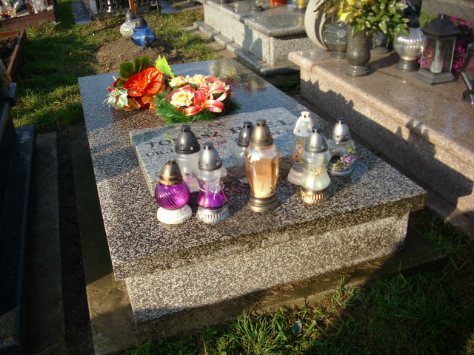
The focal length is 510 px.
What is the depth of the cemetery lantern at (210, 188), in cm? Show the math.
Endpoints: (212, 143), (212, 224)
Physical size ≈ 25.0 cm
Apparent size = 224 - 143 = 81 px
Depth = focal length × physical size / apparent size = 510 × 25.0 / 81 = 157.4 cm
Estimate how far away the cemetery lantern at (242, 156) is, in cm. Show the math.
Endpoints: (245, 121), (240, 191)
Physical size ≈ 24.0 cm
Apparent size = √((245 - 240)² + (191 - 121)²) = 70 px
Depth = focal length × physical size / apparent size = 510 × 24.0 / 70 = 174.9 cm
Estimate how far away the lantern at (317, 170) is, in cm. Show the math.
Endpoints: (315, 127), (315, 203)
Physical size ≈ 24.9 cm
Apparent size = 203 - 127 = 76 px
Depth = focal length × physical size / apparent size = 510 × 24.9 / 76 = 167.1 cm
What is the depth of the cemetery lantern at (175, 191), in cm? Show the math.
Endpoints: (169, 160), (175, 224)
Physical size ≈ 21.0 cm
Apparent size = √((175 - 169)² + (224 - 160)²) = 64 px
Depth = focal length × physical size / apparent size = 510 × 21.0 / 64 = 167.3 cm
